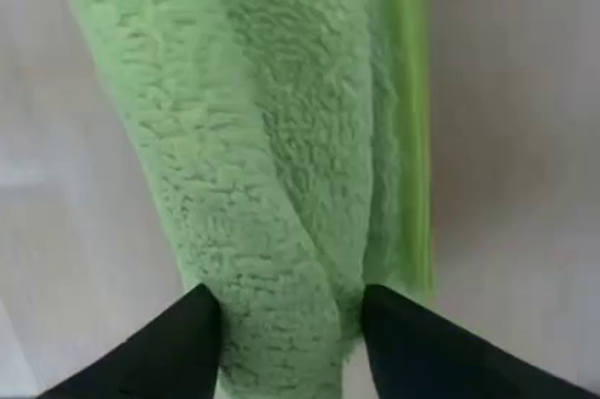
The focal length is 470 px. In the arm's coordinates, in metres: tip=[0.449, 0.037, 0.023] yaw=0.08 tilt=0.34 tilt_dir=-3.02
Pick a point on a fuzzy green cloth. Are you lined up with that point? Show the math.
Fuzzy green cloth: pixel (261, 66)
Where the gripper would land: (298, 313)
Error right in the picture ≈ -0.007 m
Error up in the picture ≈ 0.055 m
Picture right, in the arm's axes = (cos(yaw), sin(yaw)) = (cos(0.08), sin(0.08)) = (0.997, 0.080)
Picture up, in the arm's axes = (-sin(yaw), cos(yaw)) = (-0.080, 0.997)
Move = error right · picture right + error up · picture up = -0.007 · (0.997, 0.080) + 0.055 · (-0.080, 0.997) = (-0.011, 0.054) m
Target = tip + move = (0.449, 0.037) + (-0.011, 0.054) = (0.438, 0.091) m
Length of the move = √((-0.011)² + 0.054²) = 0.055 m
Lined up (within 0.02 m)? 0.055 ≥ 0.02, so no
